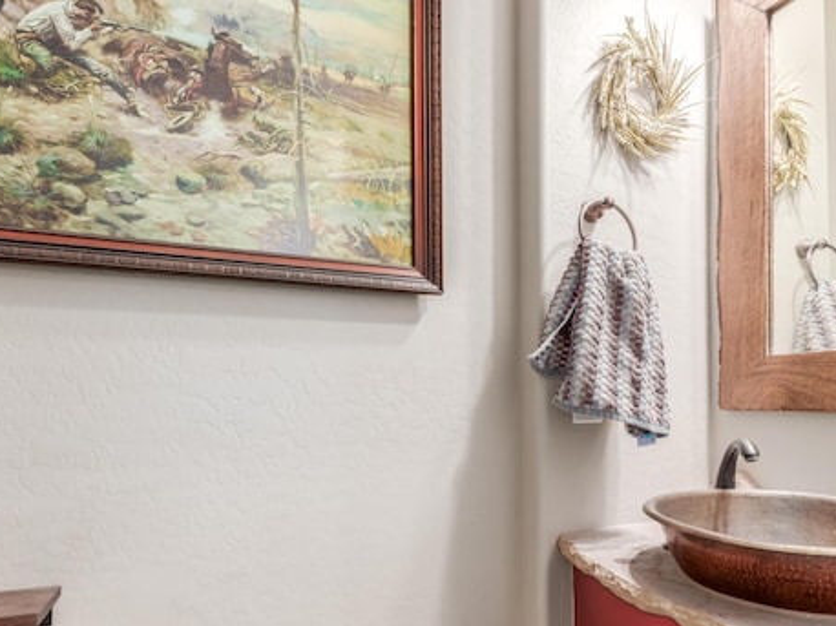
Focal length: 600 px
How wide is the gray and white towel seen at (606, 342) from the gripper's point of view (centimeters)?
Somewhere near 22.5 centimeters.

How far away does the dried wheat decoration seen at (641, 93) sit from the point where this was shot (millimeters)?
It's 1133 millimeters away.

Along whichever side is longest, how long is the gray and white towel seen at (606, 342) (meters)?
I'd guess 0.334 meters.

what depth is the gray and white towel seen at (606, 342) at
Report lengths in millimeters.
Approximately 998 millimeters.

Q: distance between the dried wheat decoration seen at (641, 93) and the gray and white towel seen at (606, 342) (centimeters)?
Roughly 50.7 centimeters in a straight line.

